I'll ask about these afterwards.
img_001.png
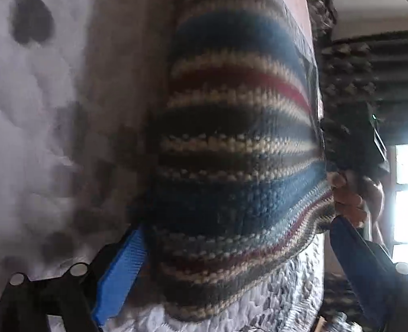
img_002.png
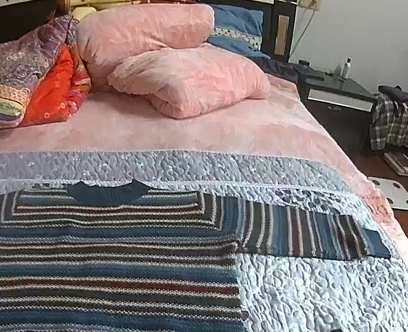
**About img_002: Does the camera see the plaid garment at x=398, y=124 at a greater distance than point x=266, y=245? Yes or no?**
yes

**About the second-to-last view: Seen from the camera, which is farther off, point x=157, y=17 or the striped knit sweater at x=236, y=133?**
point x=157, y=17

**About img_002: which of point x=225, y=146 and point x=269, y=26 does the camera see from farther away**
point x=269, y=26

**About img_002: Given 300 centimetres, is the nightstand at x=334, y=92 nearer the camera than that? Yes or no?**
yes

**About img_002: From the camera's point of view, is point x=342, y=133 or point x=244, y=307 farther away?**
point x=342, y=133

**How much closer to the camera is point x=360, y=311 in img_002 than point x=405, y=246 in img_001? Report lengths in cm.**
124.1 centimetres

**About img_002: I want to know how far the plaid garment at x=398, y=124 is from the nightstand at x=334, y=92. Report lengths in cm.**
approximately 61.1 centimetres

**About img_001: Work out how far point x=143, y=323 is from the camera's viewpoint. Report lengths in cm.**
approximately 11.4 centimetres

